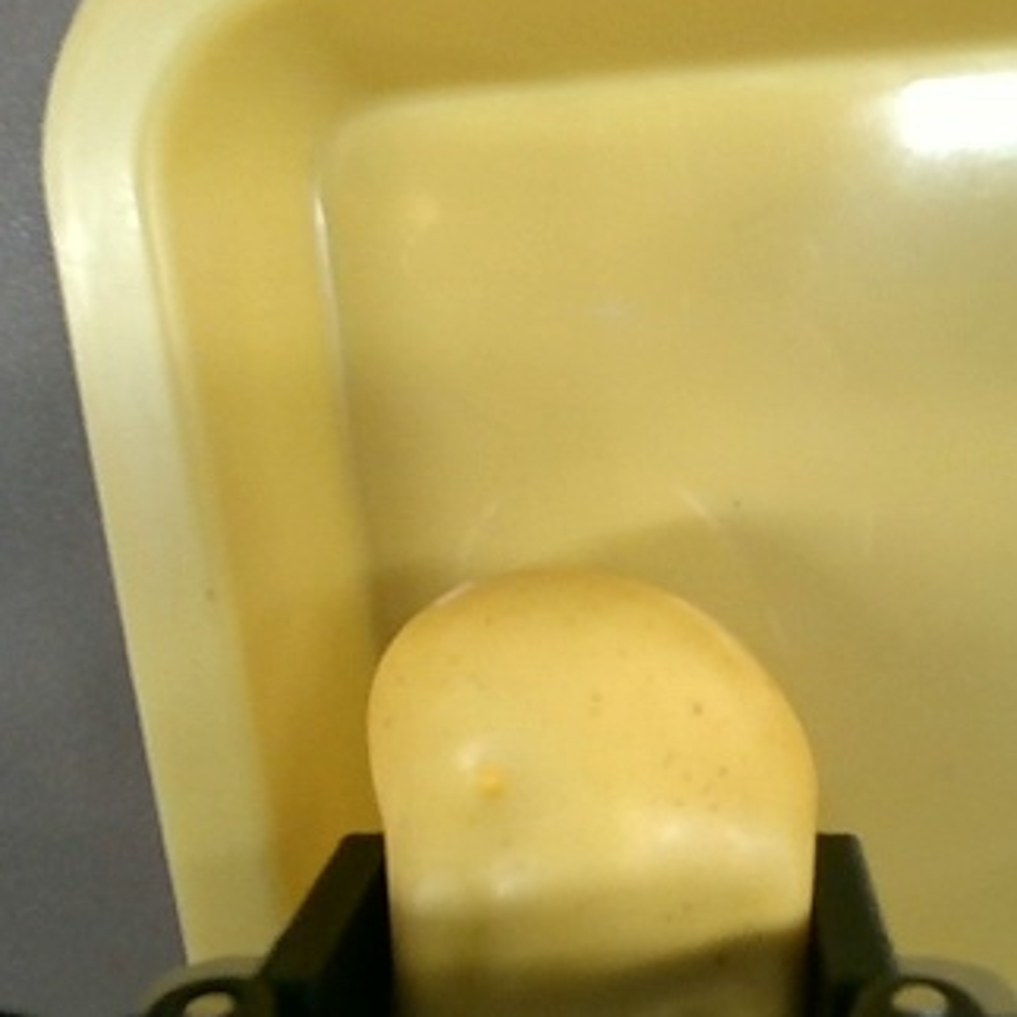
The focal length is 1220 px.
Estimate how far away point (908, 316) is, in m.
0.177
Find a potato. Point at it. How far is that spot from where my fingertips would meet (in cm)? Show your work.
Where the fingertips would meet: pixel (600, 950), depth ~ 16.4 cm
Potato: pixel (593, 772), depth ~ 14.3 cm
Ahead = object depth - fingertip depth = 14.3 - 16.4 = -2.1 cm
Right of the fingertips ~ 0.1 cm
Down from the fingertips ~ -2.9 cm
Straight-line distance = sqrt(ahead**2 + right**2 + down**2) = sqrt((-2.1)**2 + 0.1**2 + (-2.9)**2) = 3.6 cm
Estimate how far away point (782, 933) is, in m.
0.143
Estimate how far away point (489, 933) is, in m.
0.139
